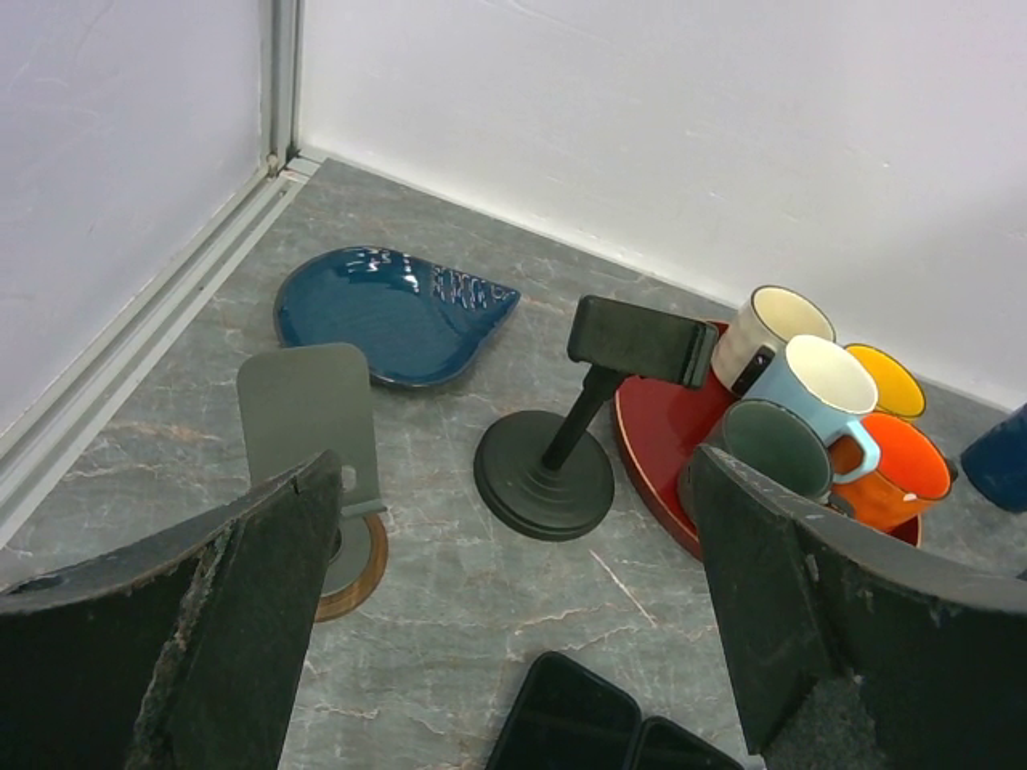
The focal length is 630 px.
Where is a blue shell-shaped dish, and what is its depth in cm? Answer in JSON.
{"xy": [419, 316], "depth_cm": 55.0}
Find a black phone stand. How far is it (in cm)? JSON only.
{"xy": [543, 472], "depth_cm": 47.6}
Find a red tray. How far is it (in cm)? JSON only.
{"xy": [661, 417], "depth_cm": 57.3}
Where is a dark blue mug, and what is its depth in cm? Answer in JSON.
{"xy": [992, 461], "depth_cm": 63.8}
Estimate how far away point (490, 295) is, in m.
0.574
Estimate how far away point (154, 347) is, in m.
0.484
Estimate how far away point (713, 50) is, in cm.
58.2
